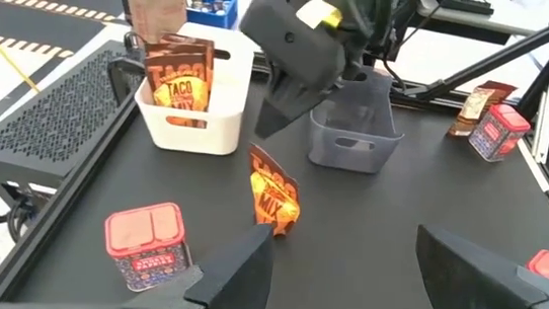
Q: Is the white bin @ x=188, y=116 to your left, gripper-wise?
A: Yes
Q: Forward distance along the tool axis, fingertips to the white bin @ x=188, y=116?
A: 33.7 centimeters or so.
